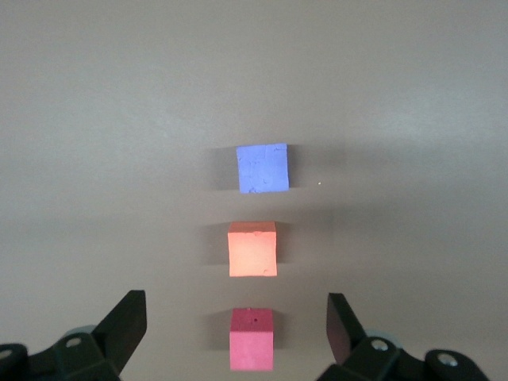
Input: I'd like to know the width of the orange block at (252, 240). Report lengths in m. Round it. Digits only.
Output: 0.06
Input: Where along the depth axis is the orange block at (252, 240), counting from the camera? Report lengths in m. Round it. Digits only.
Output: 0.40
